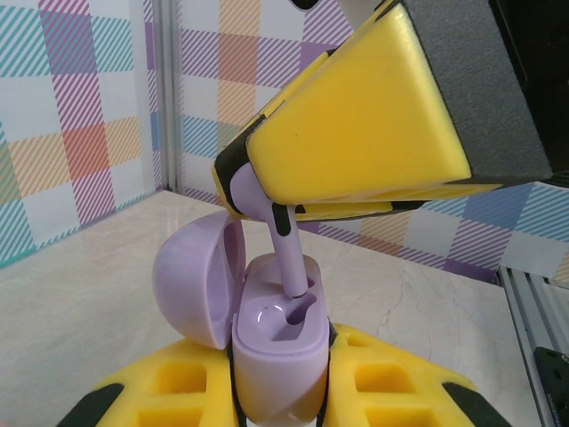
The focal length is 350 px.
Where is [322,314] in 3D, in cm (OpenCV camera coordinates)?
(0.9, 2.1, 7.4)

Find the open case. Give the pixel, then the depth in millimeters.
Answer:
(276, 334), 73 millimeters

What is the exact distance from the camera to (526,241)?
24.26 inches

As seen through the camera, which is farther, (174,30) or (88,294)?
(174,30)

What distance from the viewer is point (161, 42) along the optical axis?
71.5cm

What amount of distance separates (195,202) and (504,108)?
2.391 ft

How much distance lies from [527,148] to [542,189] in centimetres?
63.4

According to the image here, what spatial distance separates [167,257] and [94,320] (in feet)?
1.445

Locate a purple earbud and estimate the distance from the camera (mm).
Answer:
[284, 248], 76 mm

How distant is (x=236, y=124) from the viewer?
758 mm

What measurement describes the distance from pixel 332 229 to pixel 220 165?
688mm

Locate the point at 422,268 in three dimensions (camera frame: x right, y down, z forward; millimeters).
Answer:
(254, 95, 616)

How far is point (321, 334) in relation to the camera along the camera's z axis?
0.067m

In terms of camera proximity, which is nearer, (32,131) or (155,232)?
(32,131)

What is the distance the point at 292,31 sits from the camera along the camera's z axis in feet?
2.102

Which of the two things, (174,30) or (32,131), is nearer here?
(32,131)

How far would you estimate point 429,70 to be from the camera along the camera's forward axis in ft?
0.203

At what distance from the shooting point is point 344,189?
0.068m

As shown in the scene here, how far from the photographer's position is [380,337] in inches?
17.94
